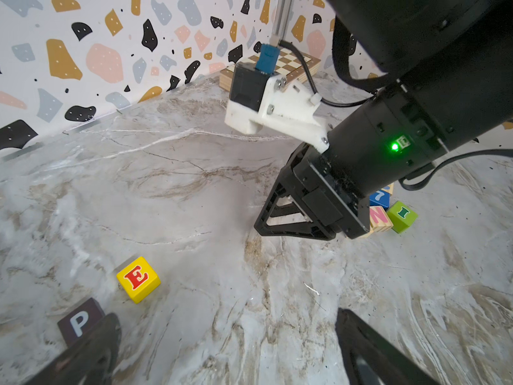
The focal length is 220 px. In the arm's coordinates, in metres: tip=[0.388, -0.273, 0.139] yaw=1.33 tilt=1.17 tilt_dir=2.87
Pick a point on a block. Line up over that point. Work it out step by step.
Block: pixel (138, 278)
Where the gripper would land: (219, 358)
Gap right in the image: about -0.079 m
Gap up in the image: about 0.057 m
Image right, in the arm's axes = (cos(yaw), sin(yaw)) = (cos(1.33), sin(1.33)) = (0.238, 0.971)
Image up, in the arm's axes = (-sin(yaw), cos(yaw)) = (-0.971, 0.238)
Move = gap right * image right + gap up * image up = -0.079 * (0.238, 0.971) + 0.057 * (-0.971, 0.238) = (-0.074, -0.063) m
Target = tip + move = (0.388, -0.273) + (-0.074, -0.063) = (0.314, -0.336) m
Length of the move = sqrt((-0.074)^2 + (-0.063)^2) = 0.097 m
Lined up before the move (within 0.02 m)? 0.097 >= 0.02, so no
